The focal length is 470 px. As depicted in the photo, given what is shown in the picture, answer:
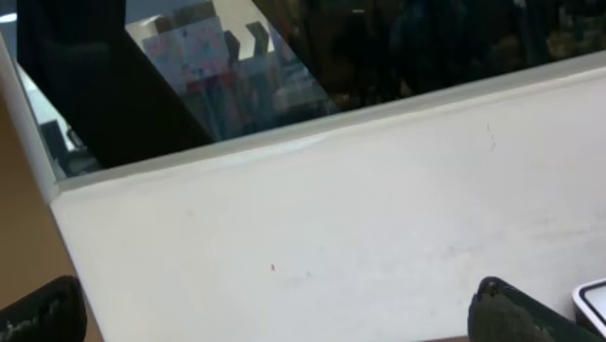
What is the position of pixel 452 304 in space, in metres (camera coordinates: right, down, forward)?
(0.230, 0.205, 0.751)

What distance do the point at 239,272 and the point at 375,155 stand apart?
29.9cm

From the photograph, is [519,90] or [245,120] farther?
[245,120]

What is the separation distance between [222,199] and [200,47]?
0.244 m

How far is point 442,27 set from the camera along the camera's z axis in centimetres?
67.1

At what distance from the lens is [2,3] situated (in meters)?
0.730

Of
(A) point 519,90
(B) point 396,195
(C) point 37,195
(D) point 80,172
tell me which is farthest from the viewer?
(D) point 80,172

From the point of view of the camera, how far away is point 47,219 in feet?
2.523

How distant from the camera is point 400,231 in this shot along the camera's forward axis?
725 mm

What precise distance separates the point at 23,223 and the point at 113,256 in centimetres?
15.8

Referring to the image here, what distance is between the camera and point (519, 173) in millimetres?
679

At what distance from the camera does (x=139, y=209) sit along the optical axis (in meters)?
0.770

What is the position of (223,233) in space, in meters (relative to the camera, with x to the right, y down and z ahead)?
(-0.131, 0.102, 0.762)

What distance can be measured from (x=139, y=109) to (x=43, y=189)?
0.217 meters

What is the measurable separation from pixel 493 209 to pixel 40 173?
73.1 cm

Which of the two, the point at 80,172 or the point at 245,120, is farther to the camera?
the point at 80,172

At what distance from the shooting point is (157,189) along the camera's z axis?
29.67 inches

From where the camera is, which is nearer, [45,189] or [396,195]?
[396,195]

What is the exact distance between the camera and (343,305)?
77.5 cm

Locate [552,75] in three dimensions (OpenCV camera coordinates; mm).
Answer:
(341, -132, 649)

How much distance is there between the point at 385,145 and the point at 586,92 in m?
0.274

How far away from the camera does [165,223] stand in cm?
77.1

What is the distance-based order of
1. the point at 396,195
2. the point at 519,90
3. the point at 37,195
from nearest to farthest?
the point at 519,90
the point at 396,195
the point at 37,195
